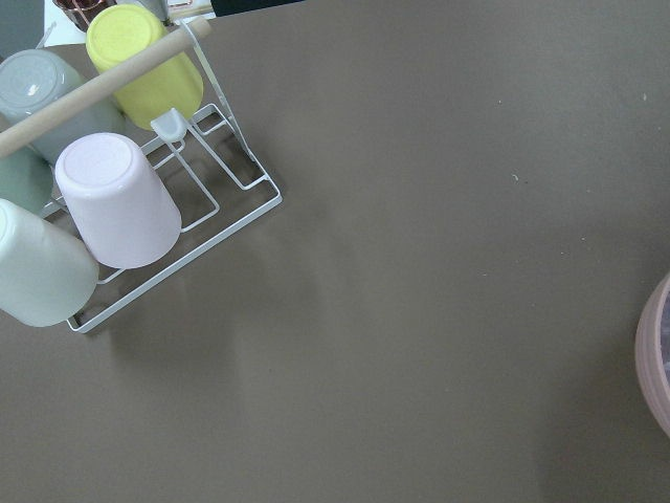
1. What depth would a depth sensor at the camera report for the surface at (401, 225) (centimeters)?
46.7 centimetres.
2. Checking: how far is the surface at (438, 46) from my camera right now (centimeters)?
52.6 centimetres.
3. Tell me the distance from the viewpoint to the surface at (53, 406). Answer in centimeters.
43.4 centimetres.
